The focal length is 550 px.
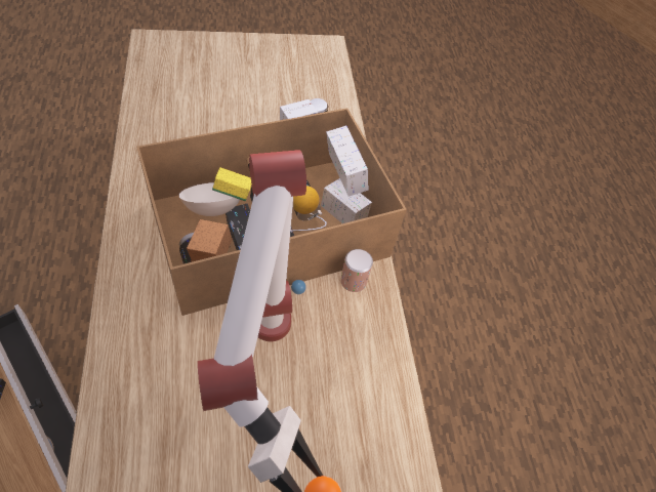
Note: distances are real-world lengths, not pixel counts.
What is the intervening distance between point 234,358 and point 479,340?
1.516 m

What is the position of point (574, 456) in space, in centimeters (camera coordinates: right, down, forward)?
(88.2, 75.4, 194.2)

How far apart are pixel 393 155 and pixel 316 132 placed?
114.0cm

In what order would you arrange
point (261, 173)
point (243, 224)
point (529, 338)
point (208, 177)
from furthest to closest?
point (529, 338) > point (208, 177) > point (243, 224) > point (261, 173)

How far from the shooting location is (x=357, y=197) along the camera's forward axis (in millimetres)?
1516

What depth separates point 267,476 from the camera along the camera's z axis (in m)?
0.869

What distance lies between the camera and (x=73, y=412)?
1.616m

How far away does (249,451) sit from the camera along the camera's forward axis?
4.097 feet

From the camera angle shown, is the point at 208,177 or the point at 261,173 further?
the point at 208,177

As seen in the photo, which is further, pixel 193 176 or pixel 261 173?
pixel 193 176

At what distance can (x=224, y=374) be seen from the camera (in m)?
0.859

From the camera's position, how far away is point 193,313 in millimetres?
1433

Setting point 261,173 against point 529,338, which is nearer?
point 261,173

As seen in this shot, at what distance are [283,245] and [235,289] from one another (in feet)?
0.715

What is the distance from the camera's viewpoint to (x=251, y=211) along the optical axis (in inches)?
36.37

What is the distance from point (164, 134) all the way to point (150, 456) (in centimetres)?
100.3

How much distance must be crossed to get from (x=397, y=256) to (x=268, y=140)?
3.178 ft

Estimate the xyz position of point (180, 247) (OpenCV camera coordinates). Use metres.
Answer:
(-0.387, 0.004, 1.465)

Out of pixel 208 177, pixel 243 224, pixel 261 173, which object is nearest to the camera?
pixel 261 173

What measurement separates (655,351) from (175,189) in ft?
6.510

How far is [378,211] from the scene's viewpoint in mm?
1580

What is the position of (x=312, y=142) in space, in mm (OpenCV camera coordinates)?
(-48, -314, 1677)

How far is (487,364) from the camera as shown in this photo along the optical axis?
2.118 metres
